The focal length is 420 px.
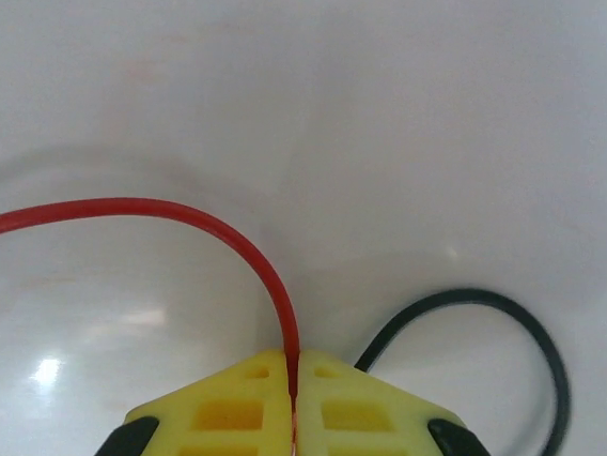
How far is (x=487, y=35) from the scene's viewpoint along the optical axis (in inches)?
2.95

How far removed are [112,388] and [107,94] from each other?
66 millimetres

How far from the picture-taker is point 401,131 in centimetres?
8.0

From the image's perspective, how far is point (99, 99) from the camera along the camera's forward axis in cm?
7.4

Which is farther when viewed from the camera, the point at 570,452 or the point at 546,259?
the point at 570,452

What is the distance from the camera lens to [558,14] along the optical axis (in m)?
0.07

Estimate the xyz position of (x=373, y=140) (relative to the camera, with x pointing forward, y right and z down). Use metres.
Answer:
(0.080, 0.013, -0.017)

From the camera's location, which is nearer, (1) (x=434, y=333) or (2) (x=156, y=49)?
(2) (x=156, y=49)

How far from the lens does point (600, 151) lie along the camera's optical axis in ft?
0.27

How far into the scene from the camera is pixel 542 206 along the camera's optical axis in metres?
0.09

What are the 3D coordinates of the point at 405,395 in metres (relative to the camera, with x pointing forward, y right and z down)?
(0.073, 0.017, 0.029)

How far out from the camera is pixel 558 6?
0.07m

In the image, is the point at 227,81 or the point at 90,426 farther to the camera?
the point at 90,426

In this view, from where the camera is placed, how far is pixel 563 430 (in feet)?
0.35

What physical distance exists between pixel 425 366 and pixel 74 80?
0.10 metres

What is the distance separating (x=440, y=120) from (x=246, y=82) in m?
0.04

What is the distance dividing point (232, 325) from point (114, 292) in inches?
1.03

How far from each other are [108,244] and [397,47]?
0.220 ft

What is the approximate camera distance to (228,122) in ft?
0.25

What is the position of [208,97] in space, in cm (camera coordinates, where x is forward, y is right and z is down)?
(7.5, -1.7, -2.4)

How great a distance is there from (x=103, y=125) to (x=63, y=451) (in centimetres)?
8.2
